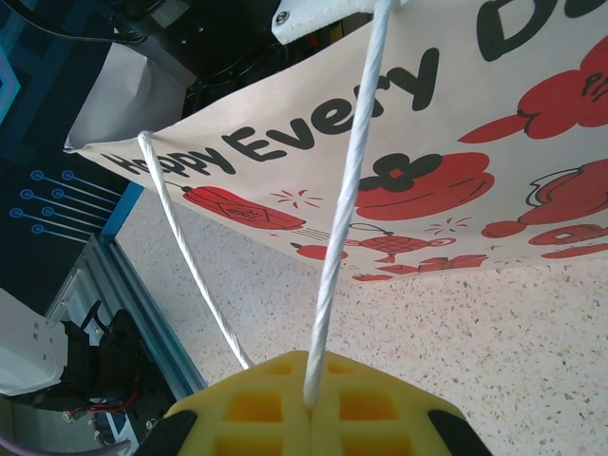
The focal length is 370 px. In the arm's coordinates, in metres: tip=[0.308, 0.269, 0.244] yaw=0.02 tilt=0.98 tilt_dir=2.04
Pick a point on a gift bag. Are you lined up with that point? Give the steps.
Gift bag: pixel (486, 163)
Going straight down, the gripper lands at: (483, 377)
Gap right in the picture ≈ 0.045 m
Gap up in the picture ≈ 0.065 m
Picture right, in the arm's axes = (cos(yaw), sin(yaw)) = (cos(0.02), sin(0.02)) = (1.000, 0.020)
Picture up, in the arm's axes = (-sin(yaw), cos(yaw)) = (-0.020, 1.000)
Move = gap right · picture right + gap up · picture up = 0.045 · (1.000, 0.020) + 0.065 · (-0.020, 1.000) = (0.044, 0.066) m
New position = tip + move = (0.308, 0.269) + (0.044, 0.066) = (0.352, 0.335) m
Length of the move = √(0.044² + 0.066²) = 0.079 m
Lined up (within 0.02 m)? 0.079 ≥ 0.02, so no
